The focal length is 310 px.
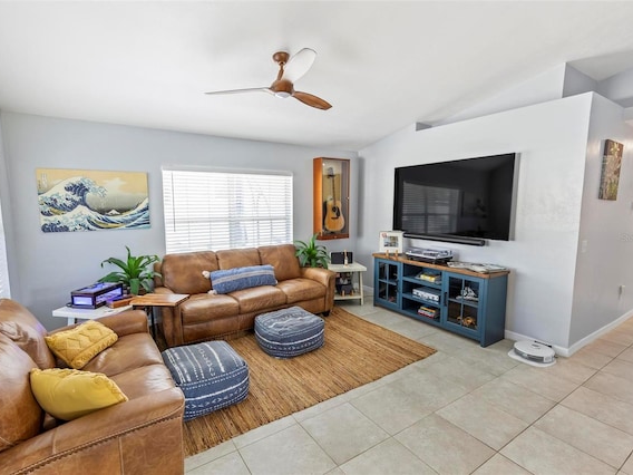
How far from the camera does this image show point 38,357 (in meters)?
1.64

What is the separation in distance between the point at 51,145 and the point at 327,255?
357 centimetres

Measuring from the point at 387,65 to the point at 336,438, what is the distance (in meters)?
2.98

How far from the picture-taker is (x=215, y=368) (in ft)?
7.09

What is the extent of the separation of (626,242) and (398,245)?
2.58m

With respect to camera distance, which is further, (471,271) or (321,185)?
(321,185)

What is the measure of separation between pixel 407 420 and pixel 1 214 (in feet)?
12.1

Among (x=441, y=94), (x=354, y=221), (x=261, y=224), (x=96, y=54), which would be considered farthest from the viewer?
(x=354, y=221)

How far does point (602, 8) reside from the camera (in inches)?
93.0

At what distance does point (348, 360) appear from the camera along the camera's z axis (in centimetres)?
293

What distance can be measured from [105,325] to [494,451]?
281 centimetres

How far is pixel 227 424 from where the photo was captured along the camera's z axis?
206 centimetres

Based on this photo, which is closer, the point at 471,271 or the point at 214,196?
the point at 471,271

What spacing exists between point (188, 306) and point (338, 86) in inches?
105

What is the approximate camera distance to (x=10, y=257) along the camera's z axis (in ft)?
9.01

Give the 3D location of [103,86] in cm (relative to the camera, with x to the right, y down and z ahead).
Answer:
(-183, -129, 255)

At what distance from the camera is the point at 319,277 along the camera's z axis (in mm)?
4114

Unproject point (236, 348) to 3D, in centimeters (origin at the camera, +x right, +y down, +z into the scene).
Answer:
(-83, 115, 316)

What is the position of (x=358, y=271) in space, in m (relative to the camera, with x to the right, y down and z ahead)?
(0.62, 0.51, 4.66)

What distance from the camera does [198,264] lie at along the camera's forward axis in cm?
371

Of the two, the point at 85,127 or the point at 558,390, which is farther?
the point at 85,127

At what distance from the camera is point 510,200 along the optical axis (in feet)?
10.8

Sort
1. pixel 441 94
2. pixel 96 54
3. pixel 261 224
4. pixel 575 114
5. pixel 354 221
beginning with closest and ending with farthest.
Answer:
pixel 96 54 → pixel 575 114 → pixel 441 94 → pixel 261 224 → pixel 354 221
